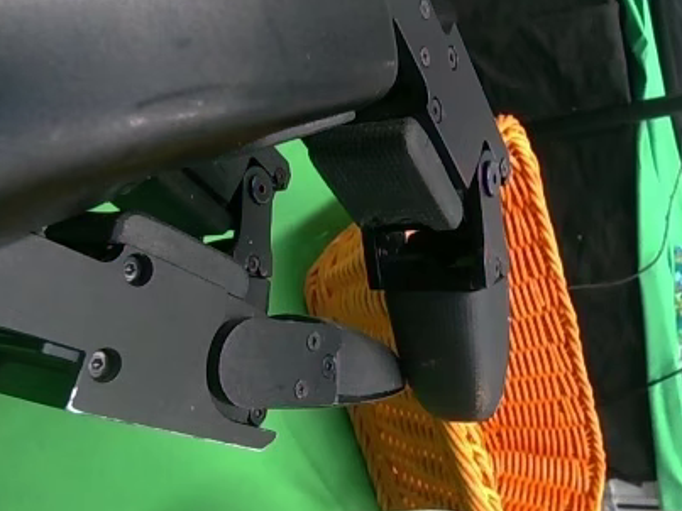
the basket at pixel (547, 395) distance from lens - 46.8 cm.
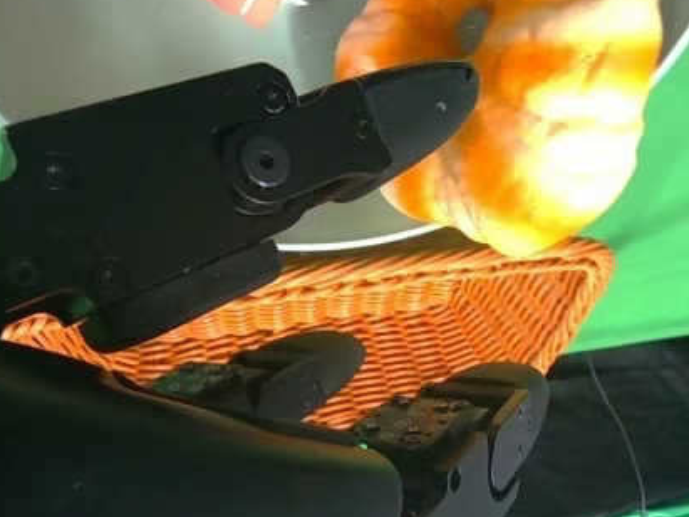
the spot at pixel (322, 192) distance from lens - 9.3 cm.
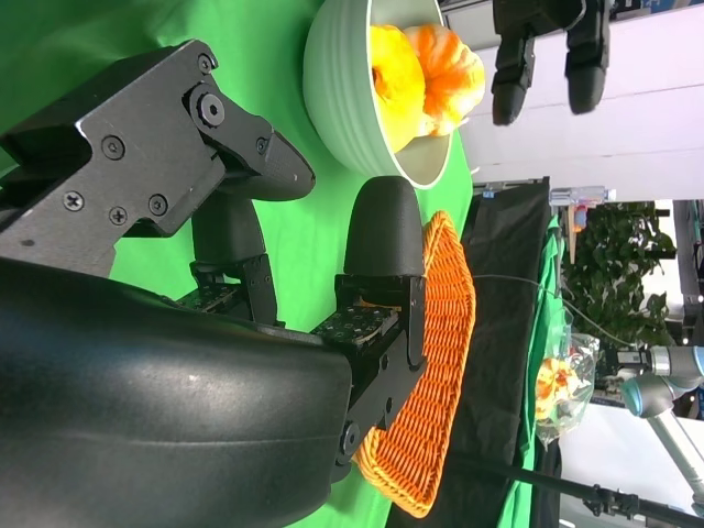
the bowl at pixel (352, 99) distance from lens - 31.5 cm.
